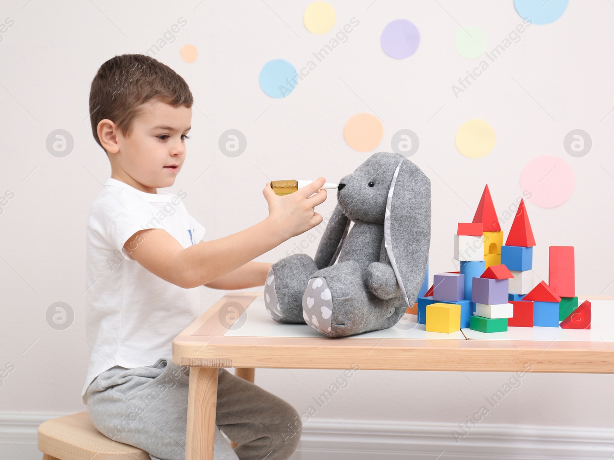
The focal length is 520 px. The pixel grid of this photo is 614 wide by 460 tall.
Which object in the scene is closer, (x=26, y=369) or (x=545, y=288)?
(x=545, y=288)

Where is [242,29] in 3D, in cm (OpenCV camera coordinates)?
(-16, -51, 133)

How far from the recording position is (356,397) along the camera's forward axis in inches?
53.9

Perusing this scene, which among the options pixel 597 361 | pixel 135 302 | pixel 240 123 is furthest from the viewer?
pixel 240 123

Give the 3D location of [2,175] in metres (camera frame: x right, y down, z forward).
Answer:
(-0.80, -0.14, 1.39)

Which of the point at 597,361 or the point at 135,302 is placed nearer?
the point at 597,361

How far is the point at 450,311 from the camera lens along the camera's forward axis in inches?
28.2

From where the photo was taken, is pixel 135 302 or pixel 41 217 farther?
pixel 41 217

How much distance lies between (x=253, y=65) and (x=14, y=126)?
648 mm

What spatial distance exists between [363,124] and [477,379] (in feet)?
2.36

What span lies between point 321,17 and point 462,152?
0.49 m

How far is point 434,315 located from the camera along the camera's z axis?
73 cm

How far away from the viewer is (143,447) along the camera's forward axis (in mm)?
743

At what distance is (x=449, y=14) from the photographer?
128 centimetres

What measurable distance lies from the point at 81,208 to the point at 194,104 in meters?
0.41

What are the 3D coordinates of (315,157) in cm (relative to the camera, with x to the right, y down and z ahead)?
(2, -19, 133)

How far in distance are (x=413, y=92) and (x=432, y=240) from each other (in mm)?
376

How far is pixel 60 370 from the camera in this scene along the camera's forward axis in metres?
1.43

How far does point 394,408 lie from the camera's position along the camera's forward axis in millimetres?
1363

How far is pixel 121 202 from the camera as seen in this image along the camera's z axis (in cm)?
83

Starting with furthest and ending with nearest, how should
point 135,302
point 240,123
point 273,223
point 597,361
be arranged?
point 240,123, point 135,302, point 273,223, point 597,361

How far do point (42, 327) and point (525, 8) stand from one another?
4.90 ft

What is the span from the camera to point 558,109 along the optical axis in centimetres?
127
